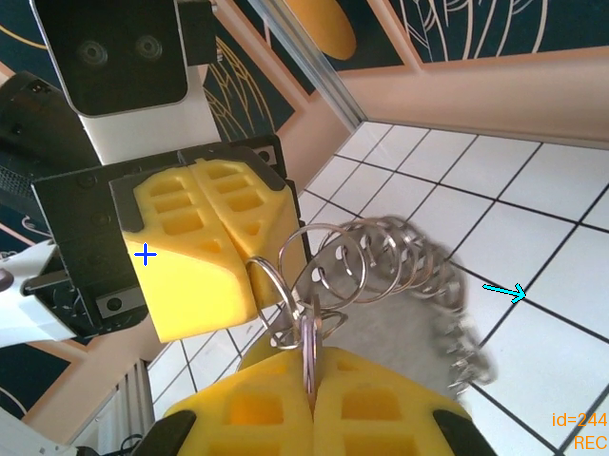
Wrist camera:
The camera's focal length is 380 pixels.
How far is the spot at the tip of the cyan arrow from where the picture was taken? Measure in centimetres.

It's 38.2 cm away.

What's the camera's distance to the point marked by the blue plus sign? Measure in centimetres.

It's roughly 9.5 cm from the lens.

